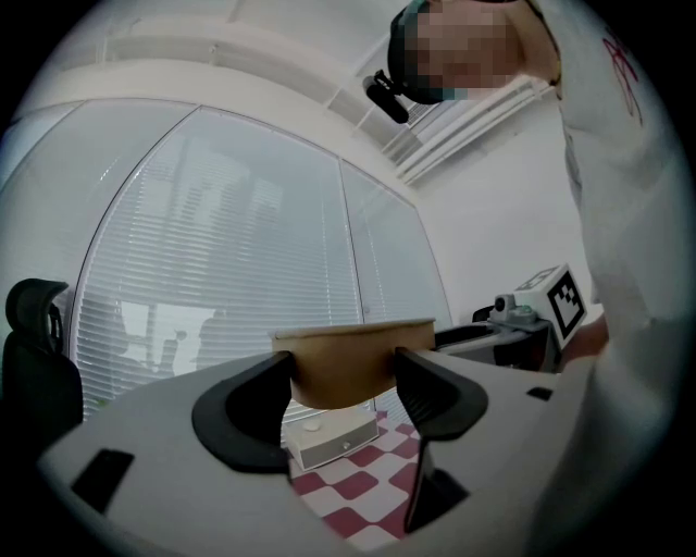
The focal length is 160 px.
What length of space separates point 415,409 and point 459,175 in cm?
242.1

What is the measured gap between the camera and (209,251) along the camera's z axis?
0.46 metres

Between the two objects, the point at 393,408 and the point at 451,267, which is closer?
the point at 393,408

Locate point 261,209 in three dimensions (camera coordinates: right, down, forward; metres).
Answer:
(-0.360, -0.284, 0.634)

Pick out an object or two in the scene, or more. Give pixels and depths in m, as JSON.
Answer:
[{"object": "container", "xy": [353, 354], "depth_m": 0.085}]

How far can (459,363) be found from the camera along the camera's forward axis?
0.06 metres

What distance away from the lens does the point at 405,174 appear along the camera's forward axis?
1.83 meters

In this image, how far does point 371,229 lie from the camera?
106.7 centimetres

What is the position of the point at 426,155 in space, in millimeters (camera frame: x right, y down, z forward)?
(956, -1415, 1555)

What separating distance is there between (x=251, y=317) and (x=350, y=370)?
0.52 metres

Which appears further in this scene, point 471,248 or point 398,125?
point 398,125

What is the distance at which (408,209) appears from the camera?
1.66 metres

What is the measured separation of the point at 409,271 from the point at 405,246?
0.23m

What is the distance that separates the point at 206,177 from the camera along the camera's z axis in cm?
50.5

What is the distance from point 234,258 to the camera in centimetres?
51.2

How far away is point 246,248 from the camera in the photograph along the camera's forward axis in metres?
0.55

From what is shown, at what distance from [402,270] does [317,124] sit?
1522 millimetres

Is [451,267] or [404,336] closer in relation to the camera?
[404,336]
